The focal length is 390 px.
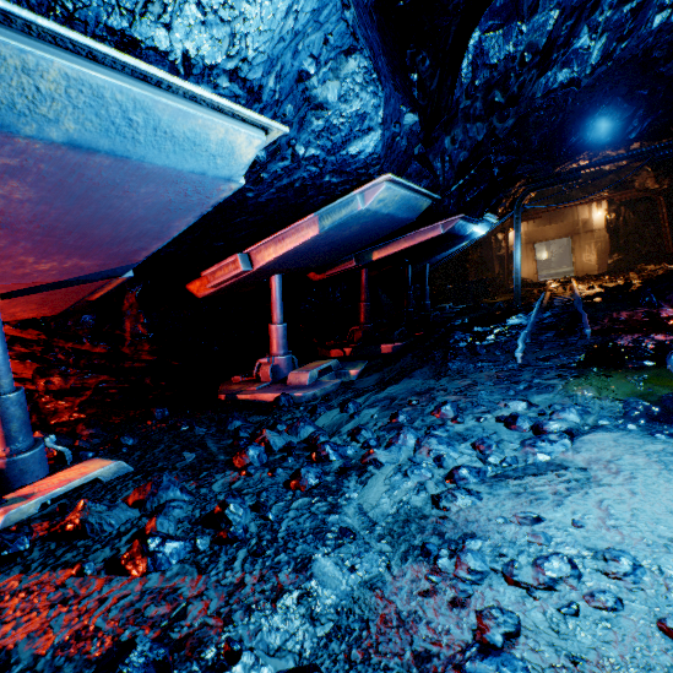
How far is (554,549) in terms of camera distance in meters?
1.68

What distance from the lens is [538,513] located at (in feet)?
6.43

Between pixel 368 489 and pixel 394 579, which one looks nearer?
pixel 394 579

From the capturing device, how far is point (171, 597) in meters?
1.59

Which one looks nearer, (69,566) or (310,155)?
(69,566)

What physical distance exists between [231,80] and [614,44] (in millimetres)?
4529

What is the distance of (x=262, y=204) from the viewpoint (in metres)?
3.65

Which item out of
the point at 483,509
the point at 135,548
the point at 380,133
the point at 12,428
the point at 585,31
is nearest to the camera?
the point at 135,548

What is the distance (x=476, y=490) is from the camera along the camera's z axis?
229cm

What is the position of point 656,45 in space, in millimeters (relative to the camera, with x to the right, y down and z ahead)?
(5175, -4700, 6664)

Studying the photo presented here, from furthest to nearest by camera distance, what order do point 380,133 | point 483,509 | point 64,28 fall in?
1. point 380,133
2. point 483,509
3. point 64,28

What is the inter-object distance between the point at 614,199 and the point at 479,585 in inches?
878

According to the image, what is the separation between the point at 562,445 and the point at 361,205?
2.67 metres

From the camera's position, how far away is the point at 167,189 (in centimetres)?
215

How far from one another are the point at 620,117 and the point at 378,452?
10.4m

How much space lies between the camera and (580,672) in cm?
115

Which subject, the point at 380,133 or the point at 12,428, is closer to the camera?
the point at 12,428

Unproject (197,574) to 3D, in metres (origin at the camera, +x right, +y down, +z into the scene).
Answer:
(-0.63, 1.07, 1.72)

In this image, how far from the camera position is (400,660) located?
4.19 feet

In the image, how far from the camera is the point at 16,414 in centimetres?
280

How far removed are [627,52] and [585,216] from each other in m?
19.8

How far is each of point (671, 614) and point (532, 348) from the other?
4.99 metres

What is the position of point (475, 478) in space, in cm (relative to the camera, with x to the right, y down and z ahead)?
(87, 90, 248)
